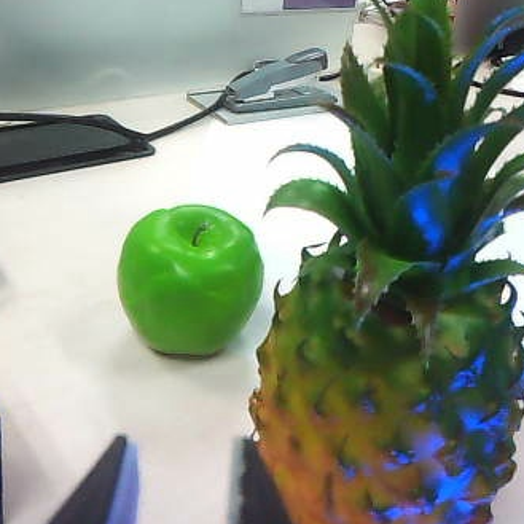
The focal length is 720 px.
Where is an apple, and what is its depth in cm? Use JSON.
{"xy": [188, 273], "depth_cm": 36.3}
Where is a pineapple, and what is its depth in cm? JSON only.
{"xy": [387, 403], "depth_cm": 23.7}
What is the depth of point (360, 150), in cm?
22.7
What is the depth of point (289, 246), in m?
0.515
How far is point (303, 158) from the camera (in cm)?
66.7
